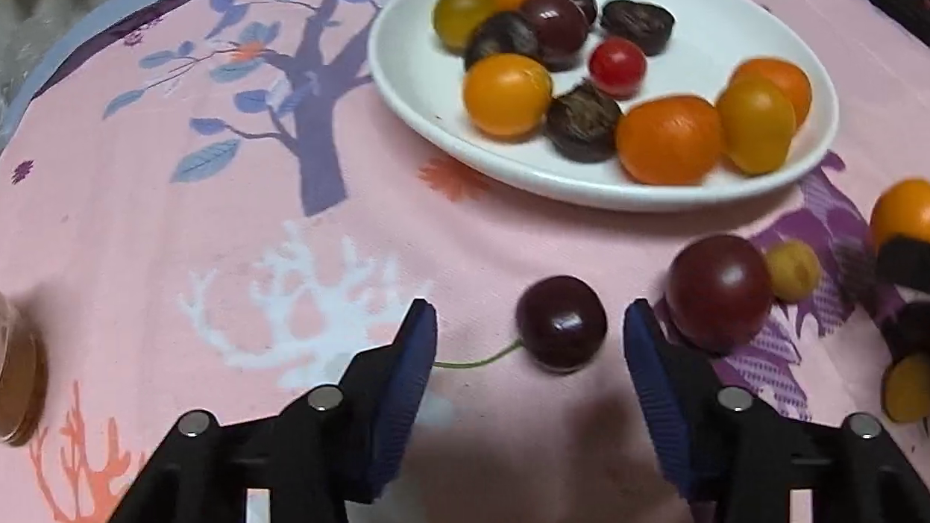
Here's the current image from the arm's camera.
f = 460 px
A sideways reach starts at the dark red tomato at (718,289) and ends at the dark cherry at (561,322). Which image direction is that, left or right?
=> left
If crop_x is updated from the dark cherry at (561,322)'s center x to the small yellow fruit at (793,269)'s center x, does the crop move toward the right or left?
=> right
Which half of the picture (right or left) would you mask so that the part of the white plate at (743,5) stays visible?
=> left
